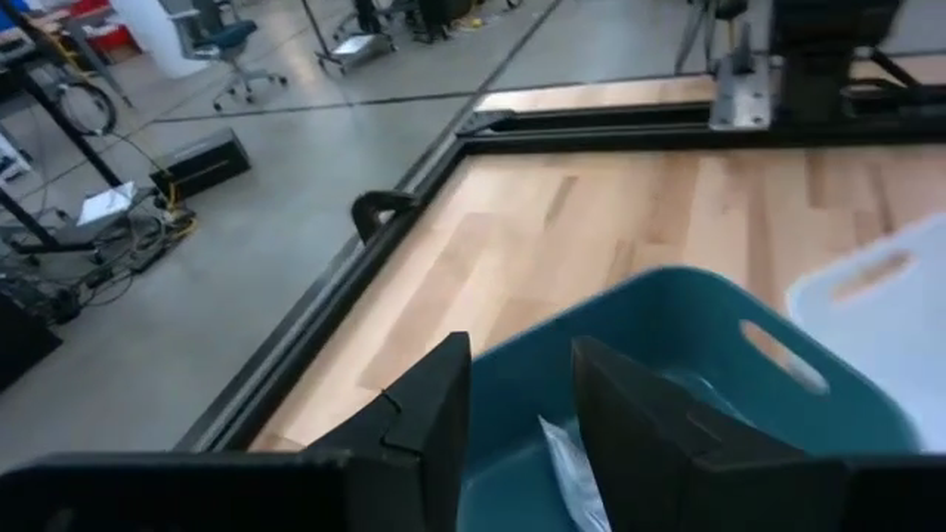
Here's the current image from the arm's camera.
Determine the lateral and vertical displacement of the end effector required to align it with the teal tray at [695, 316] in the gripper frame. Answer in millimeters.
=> 114 right, 62 down
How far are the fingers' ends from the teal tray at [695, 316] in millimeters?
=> 199
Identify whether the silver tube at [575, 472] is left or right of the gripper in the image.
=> right
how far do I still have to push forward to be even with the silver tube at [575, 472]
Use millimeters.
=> 112
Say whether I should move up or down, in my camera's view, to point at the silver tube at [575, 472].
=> down
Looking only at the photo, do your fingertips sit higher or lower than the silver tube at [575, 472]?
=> higher
